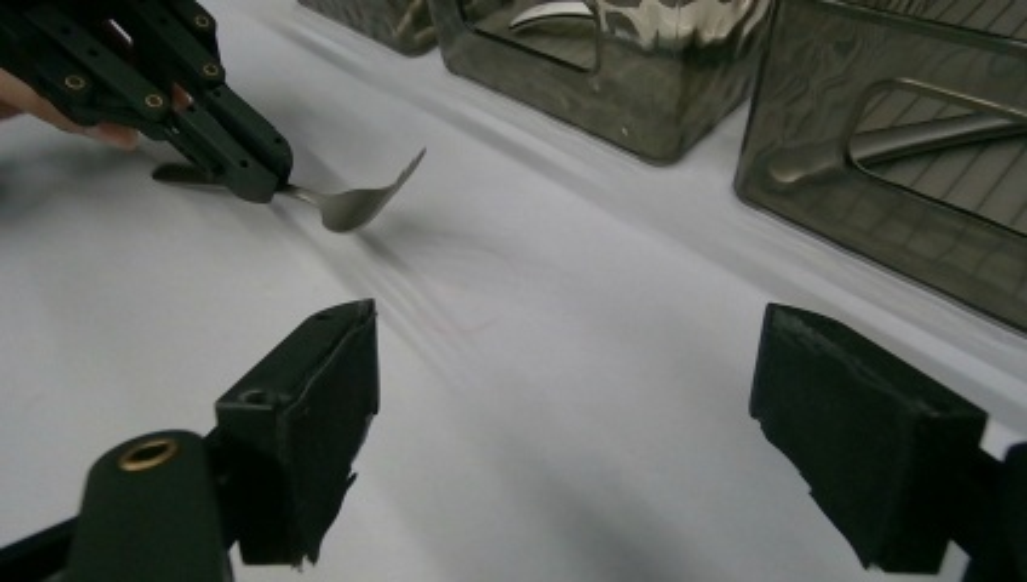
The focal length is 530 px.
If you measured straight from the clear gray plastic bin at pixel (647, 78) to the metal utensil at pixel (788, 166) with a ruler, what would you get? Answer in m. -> Around 0.058 m.
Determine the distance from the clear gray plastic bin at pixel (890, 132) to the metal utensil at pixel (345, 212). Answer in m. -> Around 0.213 m.
